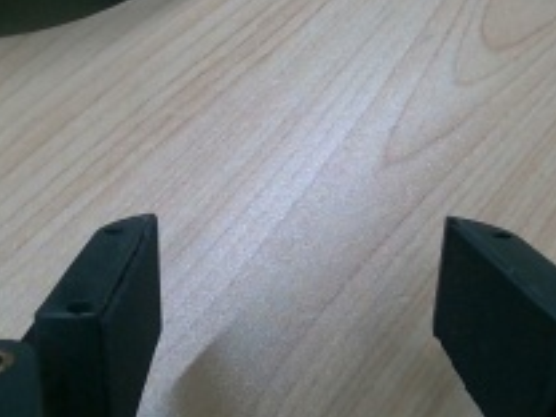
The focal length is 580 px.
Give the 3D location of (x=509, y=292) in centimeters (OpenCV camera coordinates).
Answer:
(3.0, 1.1, 7.8)

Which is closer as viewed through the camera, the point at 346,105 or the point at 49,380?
the point at 49,380

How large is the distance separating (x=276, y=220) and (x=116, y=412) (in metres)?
0.067

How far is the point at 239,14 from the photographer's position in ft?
0.554

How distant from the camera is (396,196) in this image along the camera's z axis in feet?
0.436

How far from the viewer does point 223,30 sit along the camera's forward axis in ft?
0.546

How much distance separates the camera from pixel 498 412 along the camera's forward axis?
81 mm

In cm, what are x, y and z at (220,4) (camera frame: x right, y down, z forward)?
(-1.7, -6.0, 17.2)

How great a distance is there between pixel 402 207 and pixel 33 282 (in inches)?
3.32

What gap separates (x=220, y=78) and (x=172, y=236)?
0.049 metres

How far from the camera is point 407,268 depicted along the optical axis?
12.3cm

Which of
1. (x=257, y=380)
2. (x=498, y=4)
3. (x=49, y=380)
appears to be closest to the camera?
(x=49, y=380)

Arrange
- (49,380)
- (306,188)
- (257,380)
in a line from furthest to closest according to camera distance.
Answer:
(306,188)
(257,380)
(49,380)

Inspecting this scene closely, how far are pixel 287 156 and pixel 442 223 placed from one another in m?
0.039

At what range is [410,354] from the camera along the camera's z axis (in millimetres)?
114

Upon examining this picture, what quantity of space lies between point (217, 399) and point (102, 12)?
0.123m

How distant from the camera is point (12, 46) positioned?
16.9 centimetres

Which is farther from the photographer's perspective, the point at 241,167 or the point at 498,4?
the point at 498,4

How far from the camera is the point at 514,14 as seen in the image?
0.161 m

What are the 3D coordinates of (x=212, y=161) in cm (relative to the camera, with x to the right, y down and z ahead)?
(-1.6, -1.1, 14.2)

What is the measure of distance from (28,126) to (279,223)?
0.074 meters

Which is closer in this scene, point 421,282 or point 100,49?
point 421,282

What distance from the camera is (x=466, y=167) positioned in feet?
0.446
